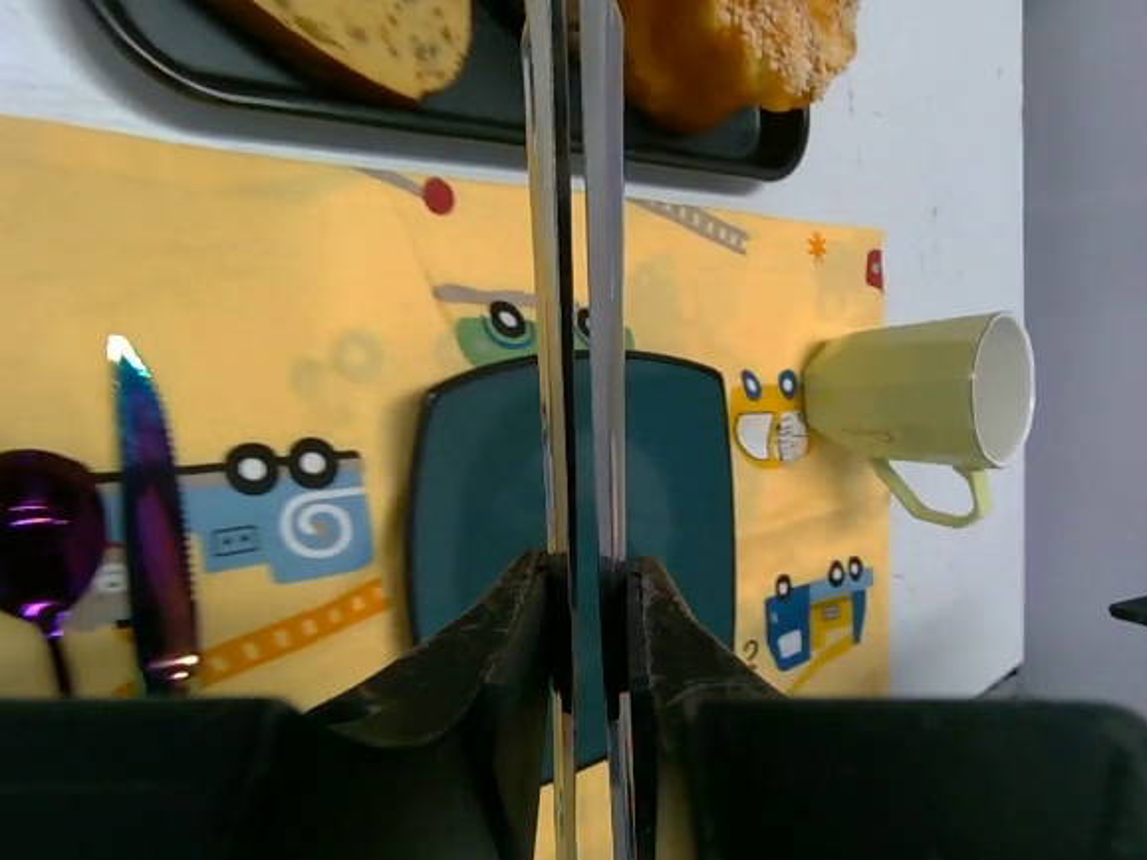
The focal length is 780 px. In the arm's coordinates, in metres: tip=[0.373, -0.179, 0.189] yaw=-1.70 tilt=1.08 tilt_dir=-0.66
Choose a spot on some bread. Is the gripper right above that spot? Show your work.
Bread: pixel (389, 50)
Spot straight below the gripper: (273, 522)
Gap right in the image ≈ 0.028 m
Gap up in the image ≈ 0.164 m
Image right, in the arm's axes = (cos(yaw), sin(yaw)) = (cos(-1.70), sin(-1.70)) = (-0.129, -0.992)
Image up, in the arm's axes = (-sin(yaw), cos(yaw)) = (0.992, -0.129)
Move = gap right · image right + gap up · image up = 0.028 · (-0.129, -0.992) + 0.164 · (0.992, -0.129) = (0.159, -0.049) m
New position = tip + move = (0.373, -0.179) + (0.159, -0.049) = (0.532, -0.228) m
Distance to move = √(0.159² + (-0.049)²) = 0.166 m
Lined up (within 0.02 m)? 0.166 ≥ 0.02, so no
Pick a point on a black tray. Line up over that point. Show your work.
Black tray: pixel (179, 38)
Spot straight below the gripper: (273, 522)
Gap right in the image ≈ -0.032 m
Gap up in the image ≈ 0.155 m
Image right, in the arm's axes = (cos(yaw), sin(yaw)) = (cos(-1.70), sin(-1.70)) = (-0.129, -0.992)
Image up, in the arm's axes = (-sin(yaw), cos(yaw)) = (0.992, -0.129)
Move = gap right · image right + gap up · image up = -0.032 · (-0.129, -0.992) + 0.155 · (0.992, -0.129) = (0.158, 0.012) m
New position = tip + move = (0.373, -0.179) + (0.158, 0.012) = (0.531, -0.167) m
Distance to move = √(0.158² + 0.012²) = 0.158 m
Lined up already (within 0.02 m)? 0.158 ≥ 0.02, so no
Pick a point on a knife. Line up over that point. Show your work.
Knife: pixel (161, 590)
Spot straight below the gripper: (273, 522)
Gap right in the image ≈ -0.036 m
Gap up in the image ≈ -0.021 m
Image right, in the arm's axes = (cos(yaw), sin(yaw)) = (cos(-1.70), sin(-1.70)) = (-0.129, -0.992)
Image up, in the arm's axes = (-sin(yaw), cos(yaw)) = (0.992, -0.129)
Move = gap right · image right + gap up · image up = -0.036 · (-0.129, -0.992) + (-0.021) · (0.992, -0.129) = (-0.016, 0.038) m
New position = tip + move = (0.373, -0.179) + (-0.016, 0.038) = (0.357, -0.141) m
Distance to move = √((-0.016)² + 0.038²) = 0.041 m
Lined up already (within 0.02 m)? 0.041 ≥ 0.02, so no
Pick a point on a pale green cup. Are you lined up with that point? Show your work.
Pale green cup: pixel (937, 392)
Spot straight below the gripper: (273, 522)
Gap right in the image ≈ 0.304 m
Gap up in the image ≈ 0.061 m
Image right, in the arm's axes = (cos(yaw), sin(yaw)) = (cos(-1.70), sin(-1.70)) = (-0.129, -0.992)
Image up, in the arm's axes = (-sin(yaw), cos(yaw)) = (0.992, -0.129)
Move = gap right · image right + gap up · image up = 0.304 · (-0.129, -0.992) + 0.061 · (0.992, -0.129) = (0.021, -0.309) m
New position = tip + move = (0.373, -0.179) + (0.021, -0.309) = (0.394, -0.488) m
Distance to move = √(0.021² + (-0.309)²) = 0.310 m
Lined up (within 0.02 m)? 0.310 ≥ 0.02, so no
